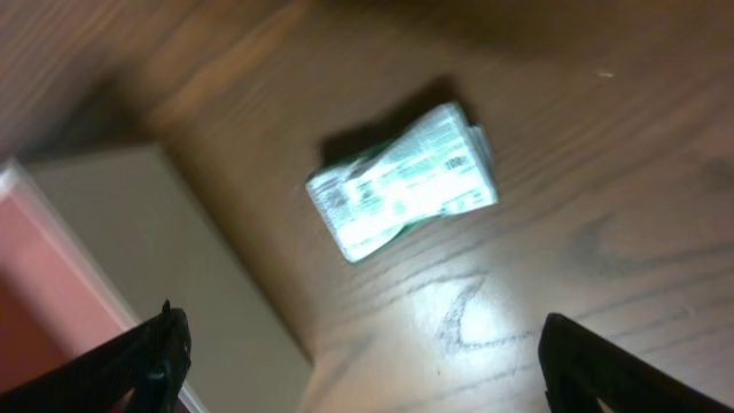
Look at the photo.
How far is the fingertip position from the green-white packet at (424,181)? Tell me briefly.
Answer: Around 0.103 meters, I'd say.
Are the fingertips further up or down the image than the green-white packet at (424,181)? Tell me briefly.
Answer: The fingertips are further down in the image.
